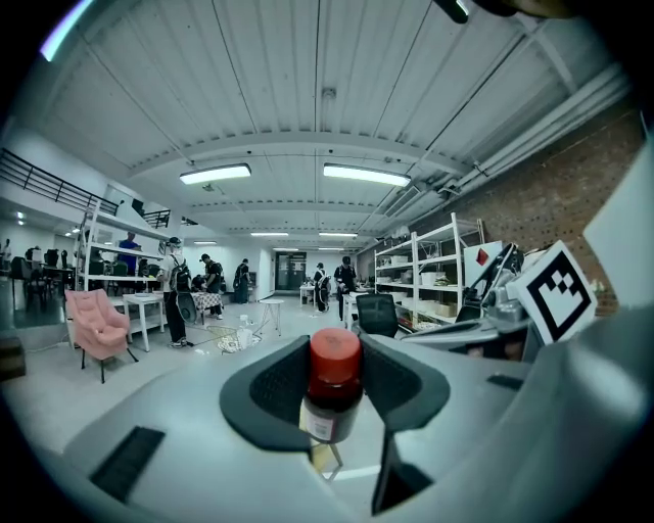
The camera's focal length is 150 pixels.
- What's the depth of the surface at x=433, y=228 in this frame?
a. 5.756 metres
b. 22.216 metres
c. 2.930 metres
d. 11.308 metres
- c.
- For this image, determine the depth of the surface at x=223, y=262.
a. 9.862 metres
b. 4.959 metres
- b.
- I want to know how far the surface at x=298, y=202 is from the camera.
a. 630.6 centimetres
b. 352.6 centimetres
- b.
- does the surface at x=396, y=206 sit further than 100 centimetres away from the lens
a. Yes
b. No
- a.
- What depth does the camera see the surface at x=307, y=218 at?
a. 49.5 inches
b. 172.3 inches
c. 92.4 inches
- b.
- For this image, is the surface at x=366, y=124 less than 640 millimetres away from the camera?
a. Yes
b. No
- b.
